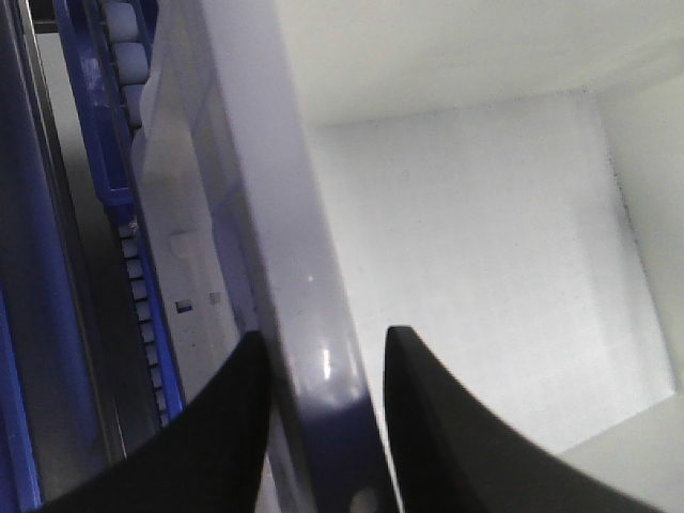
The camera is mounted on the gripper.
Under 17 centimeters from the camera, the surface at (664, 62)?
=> no
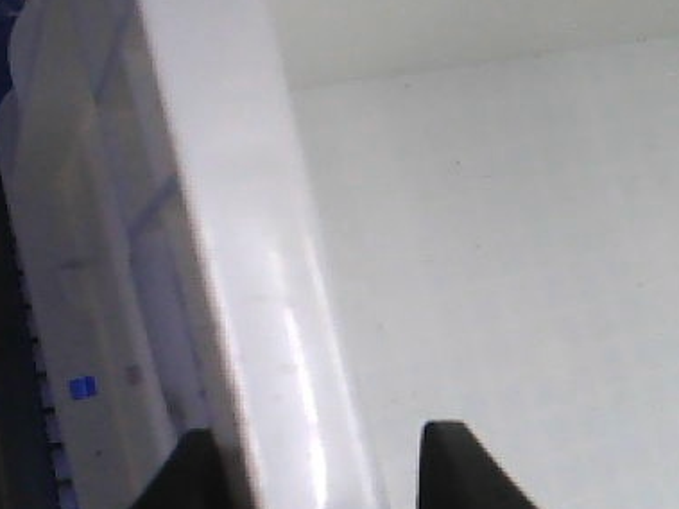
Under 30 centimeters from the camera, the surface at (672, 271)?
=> no
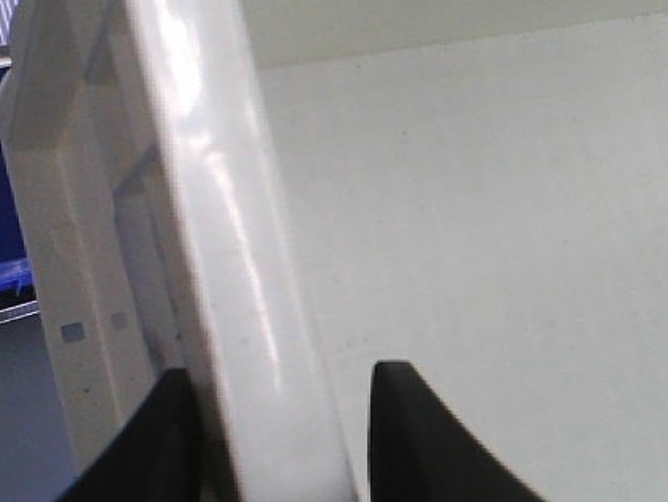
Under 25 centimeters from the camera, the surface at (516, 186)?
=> no
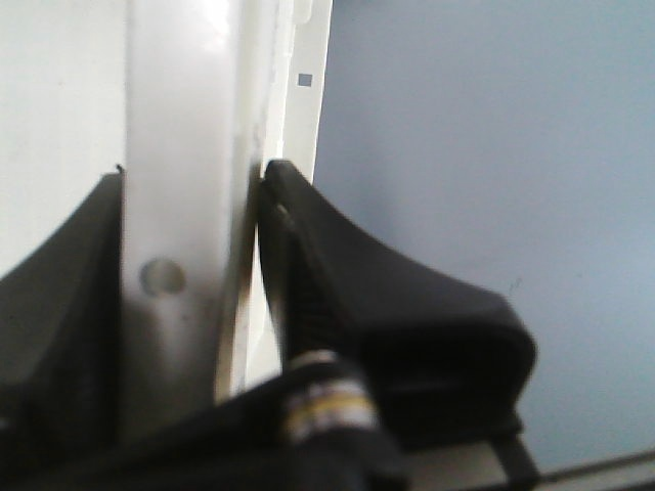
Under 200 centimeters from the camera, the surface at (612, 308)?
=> yes
